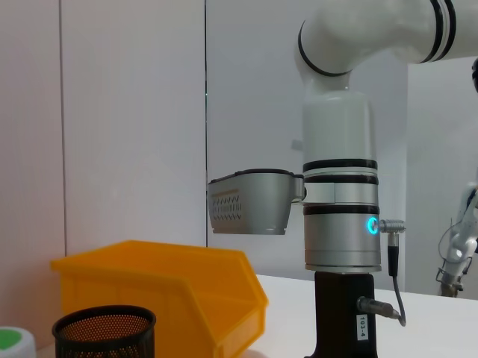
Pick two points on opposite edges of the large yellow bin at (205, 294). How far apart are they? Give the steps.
Real size ≈ 23.4 cm
Edge pixels: (62, 291), (264, 311)
Size in pixels = √((264 − 62)² + (311 − 291)²) = 203 px
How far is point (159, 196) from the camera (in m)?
0.804
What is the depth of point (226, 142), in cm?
95.1
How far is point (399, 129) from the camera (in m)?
0.859
